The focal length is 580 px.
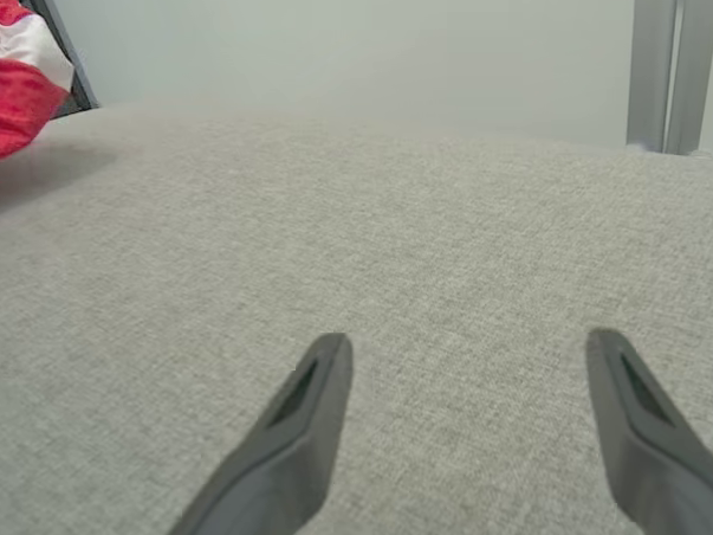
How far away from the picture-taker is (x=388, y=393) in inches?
6.07

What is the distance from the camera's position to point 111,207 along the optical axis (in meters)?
0.306

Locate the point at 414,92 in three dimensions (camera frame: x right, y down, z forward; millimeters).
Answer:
(74, -216, 738)

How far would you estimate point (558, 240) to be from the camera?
0.202 metres

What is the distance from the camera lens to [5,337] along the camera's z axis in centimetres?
22.1

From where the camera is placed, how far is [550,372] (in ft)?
0.485

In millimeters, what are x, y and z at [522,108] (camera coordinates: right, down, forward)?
(188, -180, 653)

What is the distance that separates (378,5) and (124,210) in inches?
20.21

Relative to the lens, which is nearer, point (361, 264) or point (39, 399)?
point (39, 399)

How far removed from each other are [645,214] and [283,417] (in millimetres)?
177

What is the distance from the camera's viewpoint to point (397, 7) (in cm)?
69.2

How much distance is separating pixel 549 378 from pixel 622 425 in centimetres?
6.7

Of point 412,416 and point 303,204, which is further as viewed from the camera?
point 303,204

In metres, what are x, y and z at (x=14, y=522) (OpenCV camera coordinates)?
(-0.082, 0.062, 0.148)

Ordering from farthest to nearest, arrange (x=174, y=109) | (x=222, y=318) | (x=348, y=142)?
1. (x=174, y=109)
2. (x=348, y=142)
3. (x=222, y=318)

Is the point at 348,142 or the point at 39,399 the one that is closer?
the point at 39,399

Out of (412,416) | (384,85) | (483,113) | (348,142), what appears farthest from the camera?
(384,85)

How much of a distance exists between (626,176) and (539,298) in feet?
0.358

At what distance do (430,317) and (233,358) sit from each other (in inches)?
2.38

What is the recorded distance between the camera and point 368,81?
2.543 ft

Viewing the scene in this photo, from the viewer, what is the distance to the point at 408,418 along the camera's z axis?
0.477ft

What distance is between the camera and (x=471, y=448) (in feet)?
0.437
